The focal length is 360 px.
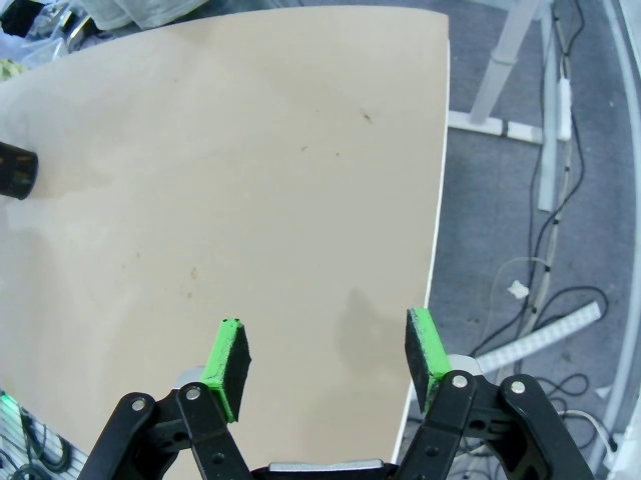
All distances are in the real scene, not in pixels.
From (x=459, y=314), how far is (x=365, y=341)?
3.044 ft

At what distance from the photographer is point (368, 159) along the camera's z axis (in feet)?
1.057

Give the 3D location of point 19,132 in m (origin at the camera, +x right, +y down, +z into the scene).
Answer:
(-0.533, -0.203, 0.457)

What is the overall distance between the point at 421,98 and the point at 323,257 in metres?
0.177

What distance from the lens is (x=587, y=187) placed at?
1059mm

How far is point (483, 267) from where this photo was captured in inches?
44.28

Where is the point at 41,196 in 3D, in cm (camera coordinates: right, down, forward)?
(-41.4, -7.5, 42.1)

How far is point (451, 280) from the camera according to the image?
114.3 centimetres

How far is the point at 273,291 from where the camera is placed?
1.086 feet

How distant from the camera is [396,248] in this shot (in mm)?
311

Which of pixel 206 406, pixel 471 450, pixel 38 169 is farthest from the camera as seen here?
pixel 471 450

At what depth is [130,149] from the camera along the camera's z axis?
384mm

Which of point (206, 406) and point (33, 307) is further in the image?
point (33, 307)

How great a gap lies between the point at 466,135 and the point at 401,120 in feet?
3.281

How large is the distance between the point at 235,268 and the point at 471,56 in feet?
4.332

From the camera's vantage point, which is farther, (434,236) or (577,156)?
(577,156)

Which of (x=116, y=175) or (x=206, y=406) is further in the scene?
(x=116, y=175)

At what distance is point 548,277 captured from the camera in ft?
3.512

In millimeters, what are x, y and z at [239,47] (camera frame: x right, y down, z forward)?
(-92, -227, 363)

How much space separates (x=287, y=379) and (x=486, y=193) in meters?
1.059

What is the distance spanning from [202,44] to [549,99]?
50.93 inches

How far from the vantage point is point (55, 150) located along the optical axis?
42.1cm

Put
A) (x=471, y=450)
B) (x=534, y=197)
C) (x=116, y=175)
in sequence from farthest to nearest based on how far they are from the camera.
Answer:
(x=534, y=197) > (x=471, y=450) > (x=116, y=175)
